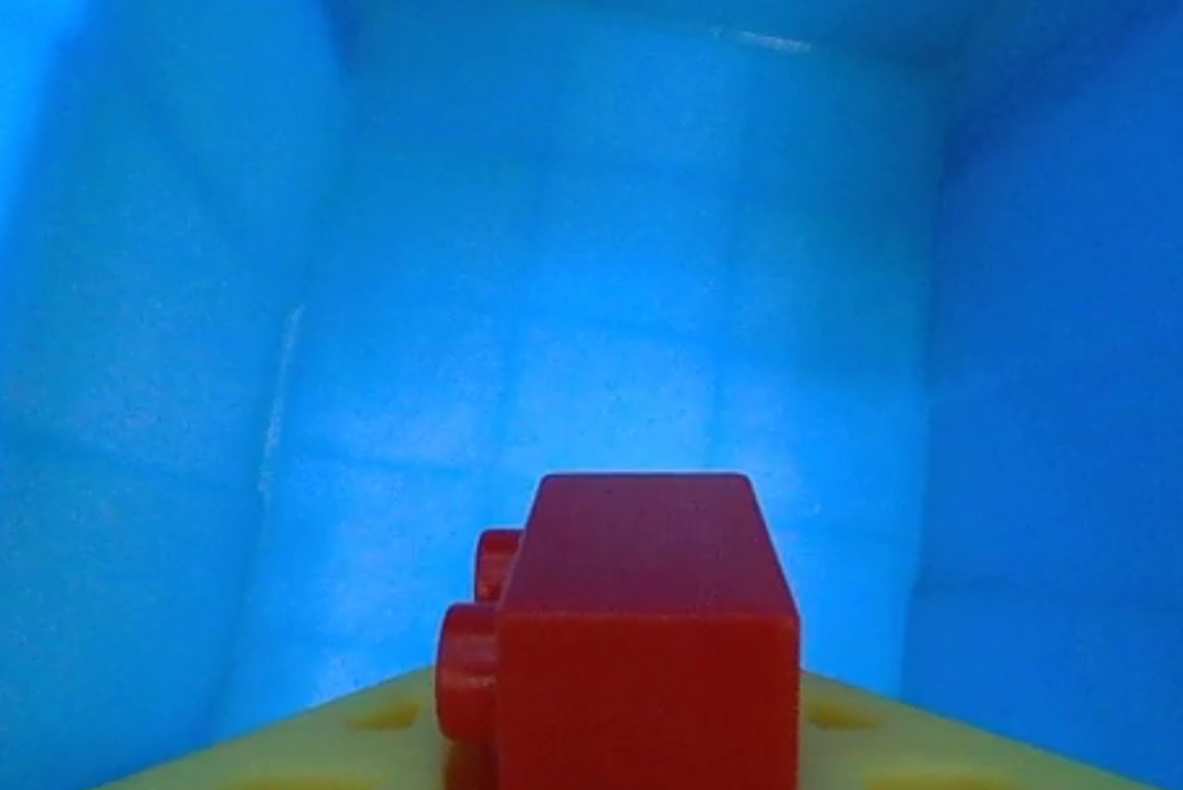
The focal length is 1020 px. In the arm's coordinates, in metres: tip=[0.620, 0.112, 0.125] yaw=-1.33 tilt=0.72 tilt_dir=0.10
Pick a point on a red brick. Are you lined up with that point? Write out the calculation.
Red brick: pixel (631, 718)
Spot straight below the gripper: (610, 712)
Offset right in the picture ~ -0.002 m
Offset up in the picture ~ 0.003 m
Picture right, in the arm's axes = (cos(yaw), sin(yaw)) = (cos(-1.33), sin(-1.33)) = (0.238, -0.971)
Picture up, in the arm's axes = (-sin(yaw), cos(yaw)) = (0.971, 0.238)
Move = offset right * picture right + offset up * picture up = -0.002 * (0.238, -0.971) + 0.003 * (0.971, 0.238) = (0.002, 0.003) m
New position = tip + move = (0.620, 0.112) + (0.002, 0.003) = (0.622, 0.115) m
Distance to move = sqrt(0.002**2 + 0.003**2) = 0.004 m
Lined up (within 0.02 m)? 0.004 < 0.02, so yes
